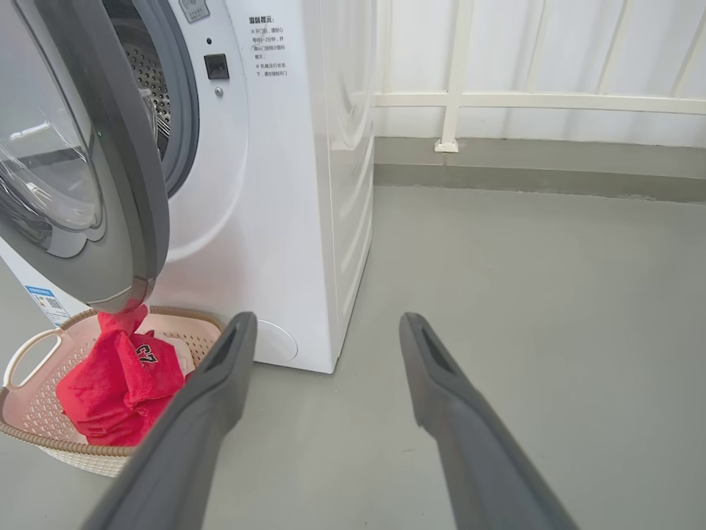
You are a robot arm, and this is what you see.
Of the point at column 427, row 39 and the point at column 404, row 304, the one sitting further away is the point at column 427, row 39.
Given the point at column 43, row 328 and the point at column 635, row 254, the farther one from the lens is the point at column 635, row 254.
The image puts the point at column 487, row 287 at a depth of 72.8 cm.
The nearer to the camera, of the point at column 131, row 369 and the point at column 401, row 121, is the point at column 131, row 369.
